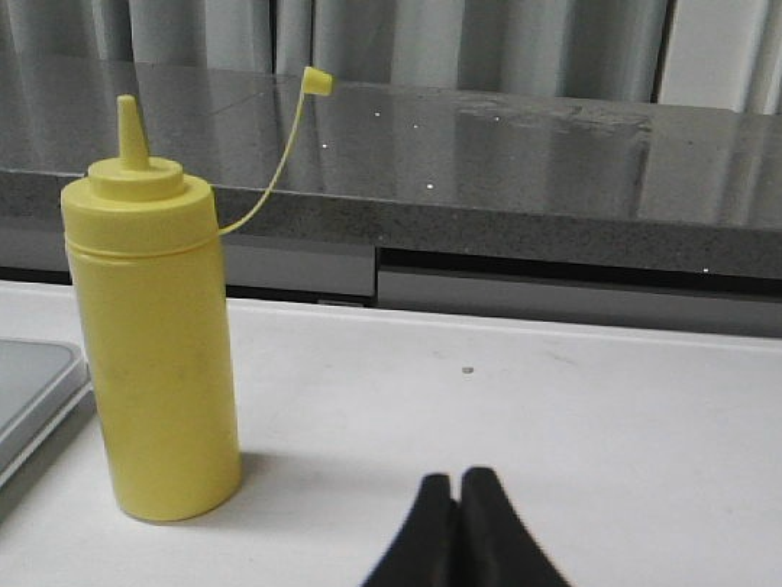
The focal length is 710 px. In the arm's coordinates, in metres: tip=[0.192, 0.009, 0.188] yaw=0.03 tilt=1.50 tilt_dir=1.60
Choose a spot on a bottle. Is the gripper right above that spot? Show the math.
Bottle: at (145, 254)
Where the gripper would land: below the picture
Error right in the picture ≈ -0.132 m
Error up in the picture ≈ 0.187 m
Picture right, in the arm's axes = (cos(yaw), sin(yaw)) = (cos(0.03), sin(0.03)) = (1.000, 0.030)
Picture up, in the arm's axes = (-sin(yaw), cos(yaw)) = (-0.030, 1.000)
Move = error right × picture right + error up × picture up = -0.132 × (1.000, 0.030) + 0.187 × (-0.030, 1.000) = (-0.138, 0.183) m
Target = tip + move = (0.192, 0.009) + (-0.138, 0.183) = (0.054, 0.192) m
Length of the move = √((-0.138)² + 0.183²) = 0.229 m
Lined up (within 0.02 m)? 0.229 ≥ 0.02, so no
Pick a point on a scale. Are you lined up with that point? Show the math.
Scale: at (42, 376)
Where the gripper would land: below the picture
Error right in the picture ≈ -0.238 m
Error up in the picture ≈ 0.266 m
Picture right, in the arm's axes = (cos(yaw), sin(yaw)) = (cos(0.03), sin(0.03)) = (1.000, 0.030)
Picture up, in the arm's axes = (-sin(yaw), cos(yaw)) = (-0.030, 1.000)
Move = error right × picture right + error up × picture up = -0.238 × (1.000, 0.030) + 0.266 × (-0.030, 1.000) = (-0.246, 0.259) m
Target = tip + move = (0.192, 0.009) + (-0.246, 0.259) = (-0.054, 0.268) m
Length of the move = √((-0.246)² + 0.259²) = 0.357 m
Lined up (within 0.02 m)? 0.357 ≥ 0.02, so no
